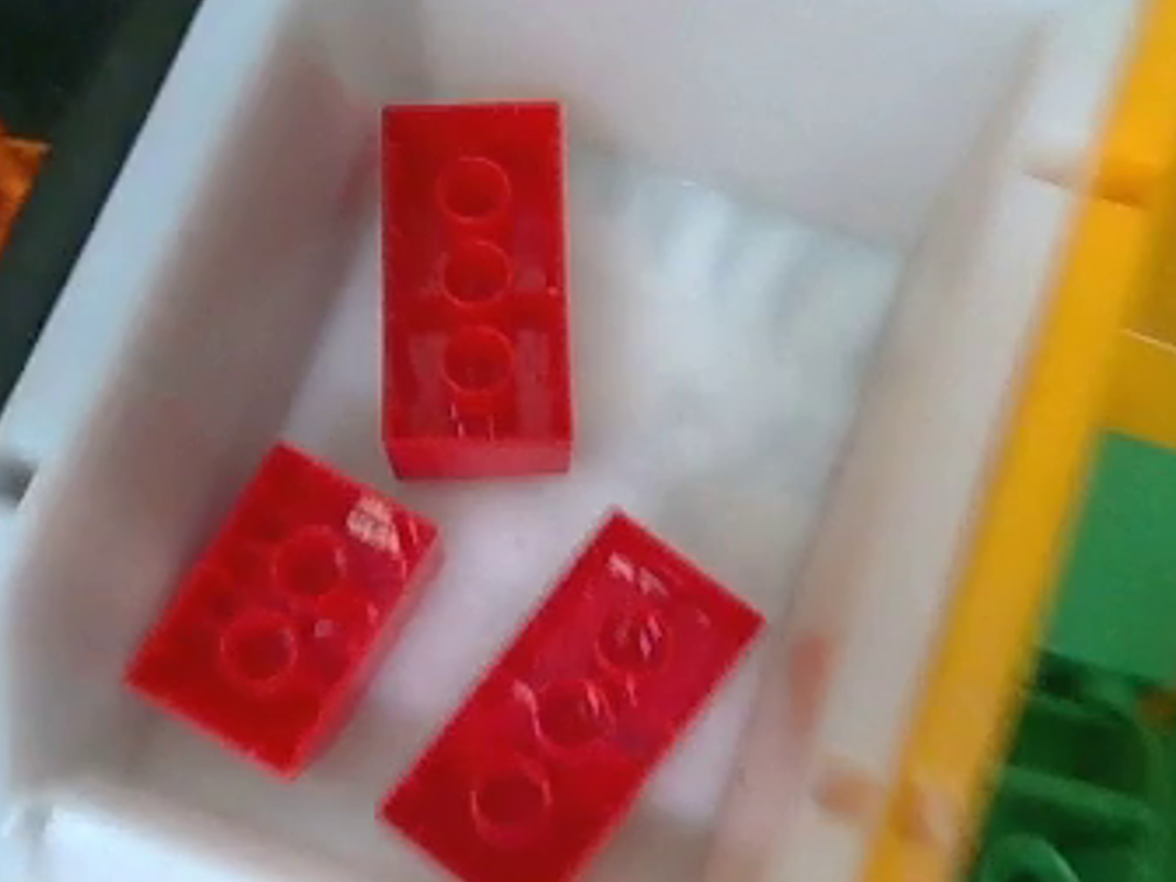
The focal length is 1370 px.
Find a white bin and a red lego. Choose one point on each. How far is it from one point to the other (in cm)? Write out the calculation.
White bin: at (831, 78), depth ≈ 21.8 cm
Red lego: at (470, 169), depth ≈ 23.8 cm
Difference across the image ≈ 5.9 cm
Depth difference = 23.8 − 21.8 = 2.0 cm
Total distance = √(difference across the image² + depth difference²) = √(5.9² + 2.0²) = 6.2 cm
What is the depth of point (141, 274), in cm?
17.9
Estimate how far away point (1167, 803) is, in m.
0.19
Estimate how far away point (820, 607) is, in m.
0.21
